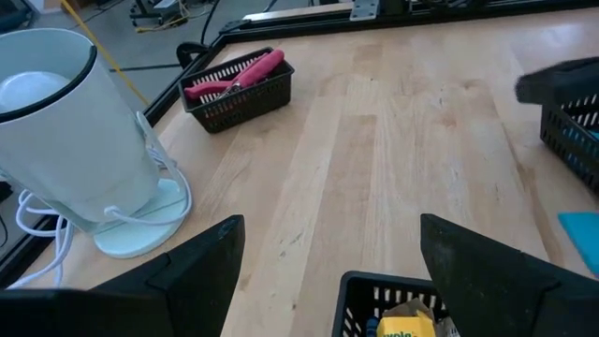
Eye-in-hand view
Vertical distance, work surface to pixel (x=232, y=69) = 48 millimetres.
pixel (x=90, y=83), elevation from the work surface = 171 millimetres.
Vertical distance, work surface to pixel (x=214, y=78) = 44 millimetres.
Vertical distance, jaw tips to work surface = 156 millimetres.
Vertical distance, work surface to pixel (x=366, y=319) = 18 millimetres.
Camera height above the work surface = 246 millimetres.
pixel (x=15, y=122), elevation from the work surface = 170 millimetres.
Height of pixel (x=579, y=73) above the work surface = 122 millimetres.
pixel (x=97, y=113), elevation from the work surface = 150 millimetres.
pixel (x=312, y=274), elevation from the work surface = 0 millimetres.
